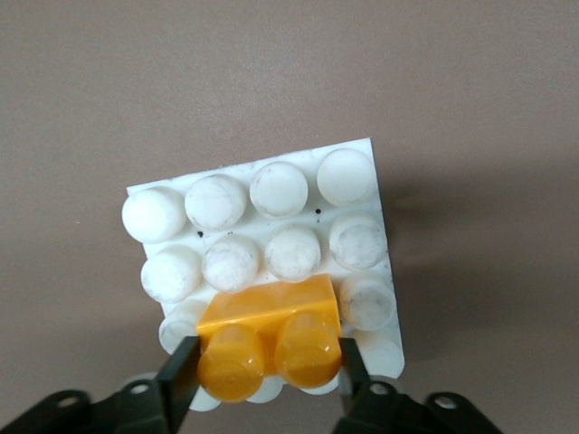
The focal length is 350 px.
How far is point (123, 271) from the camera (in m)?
0.20
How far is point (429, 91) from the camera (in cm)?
16.9
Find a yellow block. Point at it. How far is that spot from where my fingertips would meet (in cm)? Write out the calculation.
Where the fingertips would meet: pixel (270, 353), depth: about 16.4 cm
Yellow block: pixel (278, 327), depth: about 15.3 cm
Forward = object depth - fingertip depth = 15.3 - 16.4 = -1.1 cm
Right of the fingertips: about 0.4 cm
Down from the fingertips: about -1.6 cm
Straight-line distance = sqrt(forward^2 + right^2 + down^2) = sqrt((-1.1)^2 + 0.4^2 + (-1.6)^2) = 2.0 cm
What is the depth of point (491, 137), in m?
0.17
